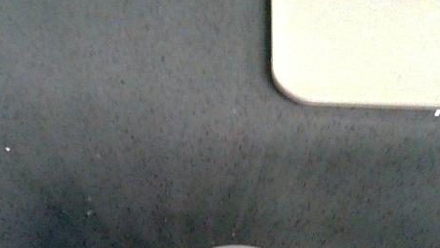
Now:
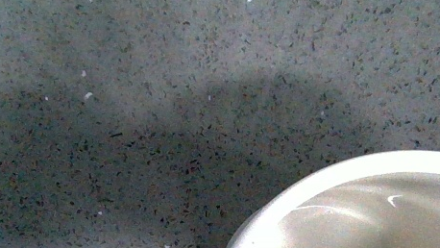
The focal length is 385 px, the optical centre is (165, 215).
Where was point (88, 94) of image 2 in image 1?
[90, 211]
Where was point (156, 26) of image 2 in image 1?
[137, 175]
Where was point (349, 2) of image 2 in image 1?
[250, 173]
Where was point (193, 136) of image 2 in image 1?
[153, 242]
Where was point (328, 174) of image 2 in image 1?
out of view
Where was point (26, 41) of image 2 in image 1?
[56, 176]
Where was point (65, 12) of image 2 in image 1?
[83, 162]
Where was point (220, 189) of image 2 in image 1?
out of view
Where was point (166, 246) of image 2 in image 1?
out of view
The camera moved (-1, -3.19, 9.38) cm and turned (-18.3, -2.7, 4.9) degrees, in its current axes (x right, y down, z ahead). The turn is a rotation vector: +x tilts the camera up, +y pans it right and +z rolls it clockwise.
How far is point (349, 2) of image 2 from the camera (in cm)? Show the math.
Match in image 1: (250, 173)
Lens distortion: small
With the camera's turn undone = (250, 173) rotated by (18.3, 2.7, -4.9) degrees = (269, 29)
Disparity in x = 269 - 349 = -80 px
Pixels from centre = 269 - 165 = 104 px
Depth = (focal length * move right - pixels from centre * move ahead) / disparity = (385 * (-1) - 104 * 9.38) / (-80) = (-385 - 975.52) / (-80) = -1360.52 / (-80) = 17.0 cm
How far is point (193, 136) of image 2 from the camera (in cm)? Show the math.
Match in image 1: (153, 242)
Lens distortion: small
With the camera's turn undone = (153, 242) rotated by (18.3, 2.7, -4.9) degrees = (168, 117)
Disparity in x = 168 - 193 = -25 px
Pixels from centre = 168 - 165 = 3 px
Depth = (focal length * move right - pixels from centre * move ahead) / disparity = (385 * (-1) - 3 * 9.38) / (-25) = (-385 - 28.14) / (-25) = -413.14 / (-25) = 16.5 cm
